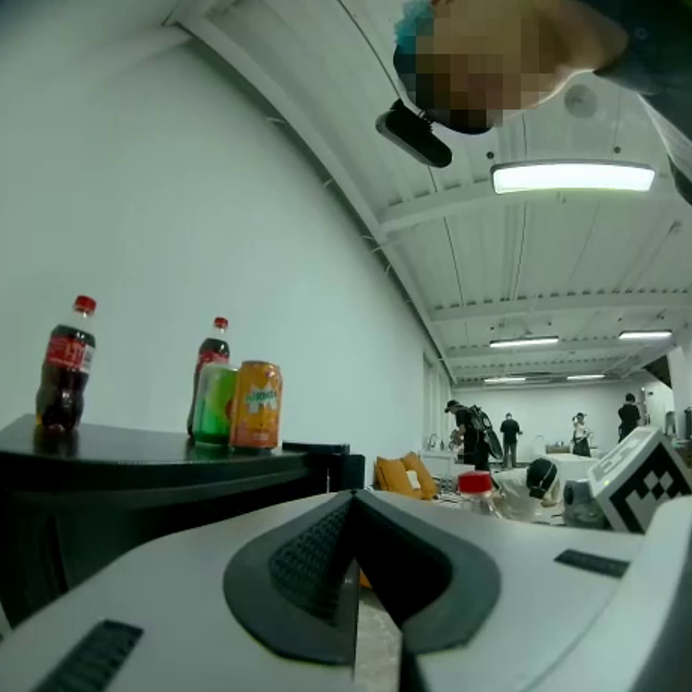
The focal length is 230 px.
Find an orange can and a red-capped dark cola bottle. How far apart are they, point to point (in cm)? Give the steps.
Orange can: pixel (257, 406), depth ~ 26.5 cm
Red-capped dark cola bottle: pixel (213, 352), depth ~ 39.0 cm
Difference across the image ~ 16.5 cm
Depth difference = 39.0 - 26.5 = 12.5 cm
Distance = sqrt(difference across the image**2 + depth difference**2) = sqrt(16.5**2 + 12.5**2) = 20.7 cm
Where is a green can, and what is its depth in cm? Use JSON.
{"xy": [216, 382], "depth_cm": 28.4}
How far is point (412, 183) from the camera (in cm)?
139.5
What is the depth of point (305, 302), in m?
1.149
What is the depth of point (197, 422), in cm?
27.3
